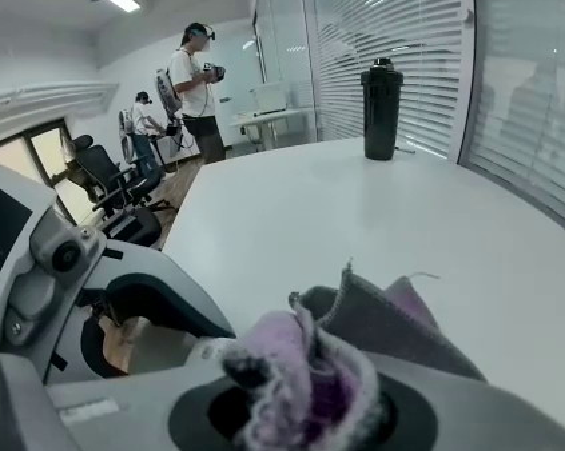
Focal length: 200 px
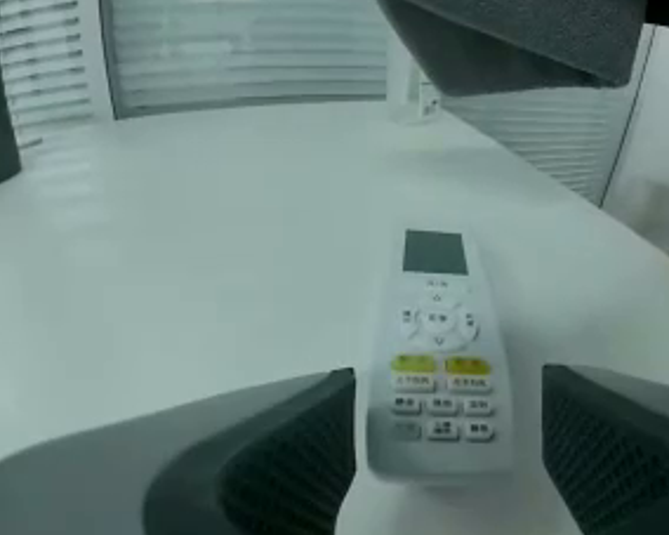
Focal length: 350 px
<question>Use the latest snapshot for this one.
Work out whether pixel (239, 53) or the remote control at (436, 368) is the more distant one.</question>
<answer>Pixel (239, 53)</answer>
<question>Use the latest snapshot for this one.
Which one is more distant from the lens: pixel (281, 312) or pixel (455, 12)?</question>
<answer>Pixel (281, 312)</answer>
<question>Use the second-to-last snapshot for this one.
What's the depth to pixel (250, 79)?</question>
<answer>~306.3cm</answer>
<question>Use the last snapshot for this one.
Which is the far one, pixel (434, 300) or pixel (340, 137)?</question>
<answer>Pixel (340, 137)</answer>
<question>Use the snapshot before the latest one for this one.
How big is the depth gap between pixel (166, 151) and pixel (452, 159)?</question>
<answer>~294.4cm</answer>
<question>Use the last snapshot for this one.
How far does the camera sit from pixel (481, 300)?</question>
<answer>~14.0cm</answer>
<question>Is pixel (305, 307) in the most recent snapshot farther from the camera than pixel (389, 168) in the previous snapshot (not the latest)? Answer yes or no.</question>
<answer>No</answer>
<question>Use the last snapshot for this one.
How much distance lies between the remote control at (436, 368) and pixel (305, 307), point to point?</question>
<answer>~8.2cm</answer>
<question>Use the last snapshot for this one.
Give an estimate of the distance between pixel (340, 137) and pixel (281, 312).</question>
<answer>~26.0cm</answer>
